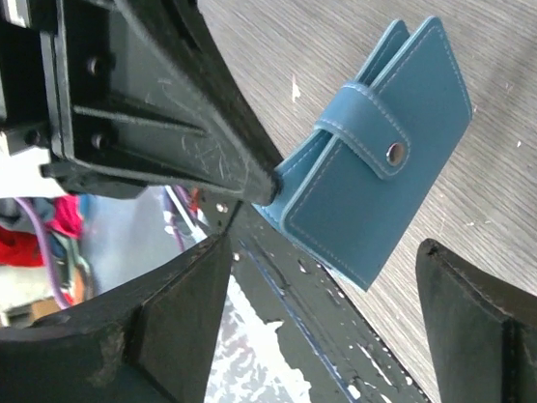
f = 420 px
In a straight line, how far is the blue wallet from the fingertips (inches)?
1.3 in
